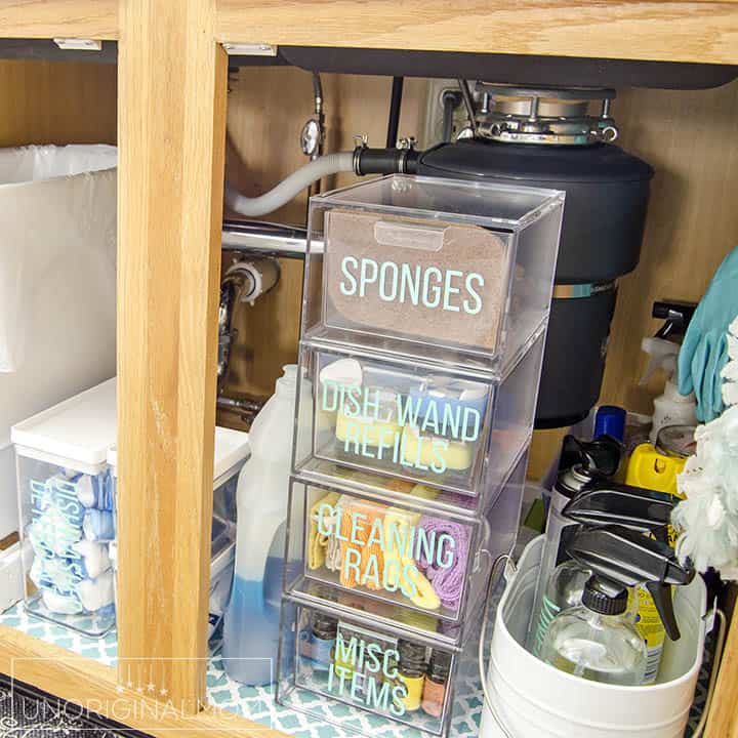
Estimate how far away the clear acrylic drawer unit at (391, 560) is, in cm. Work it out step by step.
Edge pixels: (289, 539), (516, 539)
True size ≈ 22.7 cm
Size in pixels = 516 − 289 = 227 px
Focal length ≈ 890 px
Depth = focal length × true size / size in pixels = 890 × 22.7 / 227 = 89.0 cm
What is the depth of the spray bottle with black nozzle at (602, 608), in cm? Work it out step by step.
Edge pixels: (640, 533), (596, 682)
True size ≈ 14.1 cm
Size in pixels = √((640 − 596)² + (682 − 533)²) = 155 px
Depth = focal length × true size / size in pixels = 890 × 14.1 / 155 = 81.0 cm
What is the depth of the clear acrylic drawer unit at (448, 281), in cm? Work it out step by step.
Edge pixels: (305, 270), (555, 270)
True size ≈ 23.0 cm
Size in pixels = 555 − 305 = 250 px
Depth = focal length × true size / size in pixels = 890 × 23.0 / 250 = 81.9 cm
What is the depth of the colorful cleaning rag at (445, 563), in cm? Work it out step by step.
Edge pixels: (456, 521), (443, 608)
True size ≈ 8.5 cm
Size in pixels = √((456 − 443)² + (608 − 521)²) = 88 px
Depth = focal length × true size / size in pixels = 890 × 8.5 / 88 = 86.0 cm
